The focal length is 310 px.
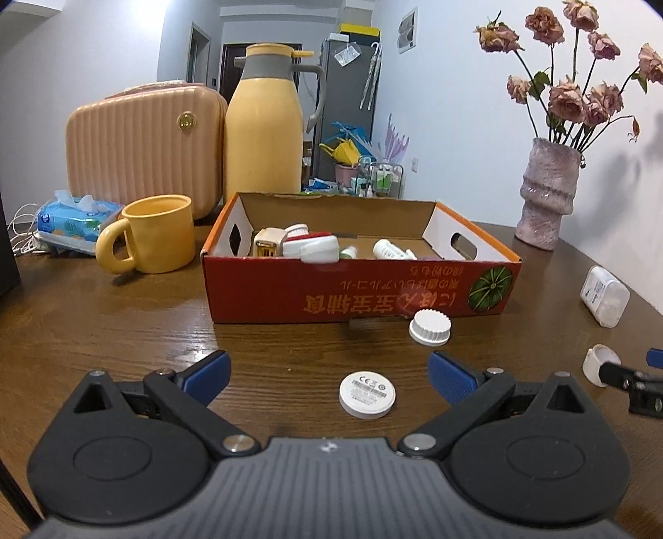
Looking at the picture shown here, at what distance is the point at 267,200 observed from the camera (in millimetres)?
448

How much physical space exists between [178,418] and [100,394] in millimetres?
35

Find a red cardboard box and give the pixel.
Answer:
(361,286)

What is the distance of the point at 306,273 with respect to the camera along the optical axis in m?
0.26

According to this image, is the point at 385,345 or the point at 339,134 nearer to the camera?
the point at 385,345

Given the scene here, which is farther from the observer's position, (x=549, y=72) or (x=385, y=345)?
(x=549, y=72)

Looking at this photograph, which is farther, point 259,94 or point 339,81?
point 339,81

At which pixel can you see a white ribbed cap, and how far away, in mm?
[430, 326], 276 mm

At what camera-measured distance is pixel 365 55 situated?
2.44 meters

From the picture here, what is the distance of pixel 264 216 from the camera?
0.46 meters

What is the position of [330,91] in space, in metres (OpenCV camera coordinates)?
(-0.001, -1.794, 2.613)

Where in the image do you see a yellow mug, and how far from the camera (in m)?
(156, 234), 0.321 m

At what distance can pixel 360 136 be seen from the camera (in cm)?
236.0

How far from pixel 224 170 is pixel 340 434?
44.6 cm

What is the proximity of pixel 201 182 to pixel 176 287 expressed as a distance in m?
0.22

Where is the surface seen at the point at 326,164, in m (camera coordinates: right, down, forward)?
(-0.039, -1.118, 2.948)

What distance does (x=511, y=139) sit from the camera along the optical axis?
935 millimetres

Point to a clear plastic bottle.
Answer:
[605, 297]

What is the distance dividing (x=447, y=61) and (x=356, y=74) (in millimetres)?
1525

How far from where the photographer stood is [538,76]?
0.38m

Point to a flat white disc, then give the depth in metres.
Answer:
(367, 394), 0.208 metres

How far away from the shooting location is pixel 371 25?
2679 mm

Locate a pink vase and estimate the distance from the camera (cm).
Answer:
[547, 193], 52.1 cm
